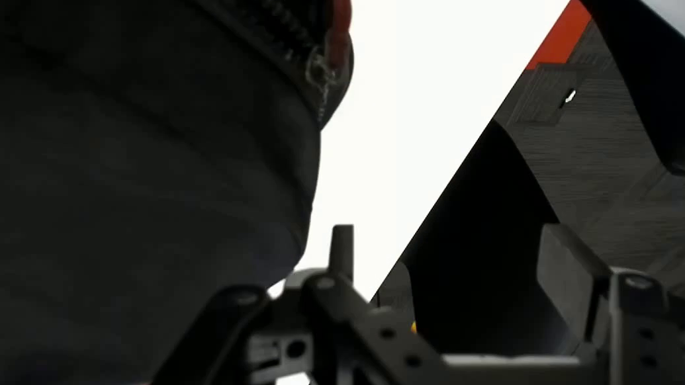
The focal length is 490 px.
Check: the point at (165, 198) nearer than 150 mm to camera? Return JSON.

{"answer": false}

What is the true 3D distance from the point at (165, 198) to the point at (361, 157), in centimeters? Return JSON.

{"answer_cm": 23.0}

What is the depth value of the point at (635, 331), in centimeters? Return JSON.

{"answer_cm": 9.3}

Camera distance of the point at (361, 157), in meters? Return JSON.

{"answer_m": 0.410}

